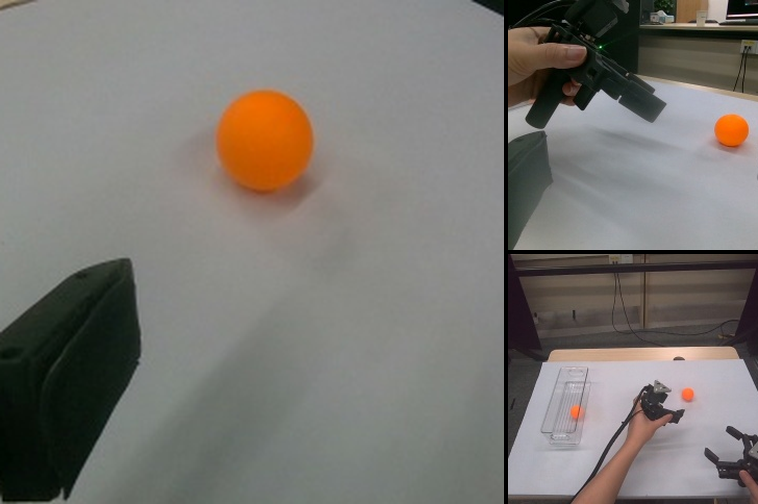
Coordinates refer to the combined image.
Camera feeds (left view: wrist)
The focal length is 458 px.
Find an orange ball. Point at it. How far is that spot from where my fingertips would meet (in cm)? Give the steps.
Where the fingertips would meet: at (320, 282), depth ≈ 11.4 cm
Orange ball: at (263, 139), depth ≈ 17.2 cm
Forward = object depth - fingertip depth = 17.2 - 11.4 = 5.8 cm
Right of the fingertips ≈ -1.6 cm
Down from the fingertips ≈ -5.0 cm
Straight-line distance = √(forward² + right² + down²) = √(5.8² + (-1.6)² + (-5.0)²) = 7.8 cm
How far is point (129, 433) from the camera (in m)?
0.135
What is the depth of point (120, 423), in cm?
13.6
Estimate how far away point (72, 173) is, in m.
0.188
